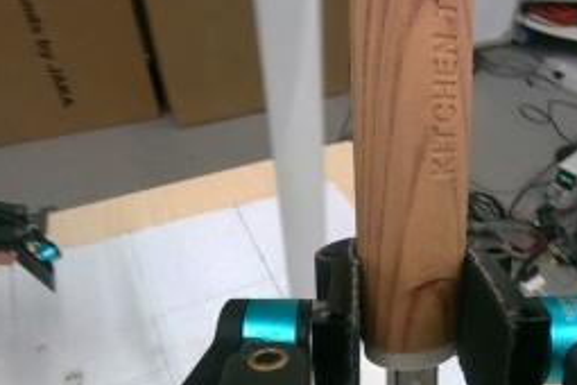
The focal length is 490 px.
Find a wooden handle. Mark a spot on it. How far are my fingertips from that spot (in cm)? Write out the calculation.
Where the fingertips would meet: at (395, 291), depth ~ 11.2 cm
Wooden handle: at (412, 53), depth ~ 8.4 cm
Ahead = object depth - fingertip depth = 8.4 - 11.2 = -2.8 cm
Right of the fingertips ~ 0.1 cm
Down from the fingertips ~ -4.2 cm
Straight-line distance = sqrt(ahead**2 + right**2 + down**2) = sqrt((-2.8)**2 + 0.1**2 + (-4.2)**2) = 5.0 cm
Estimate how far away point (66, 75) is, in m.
1.629
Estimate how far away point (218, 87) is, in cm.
180.2
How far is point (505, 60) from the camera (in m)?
2.341
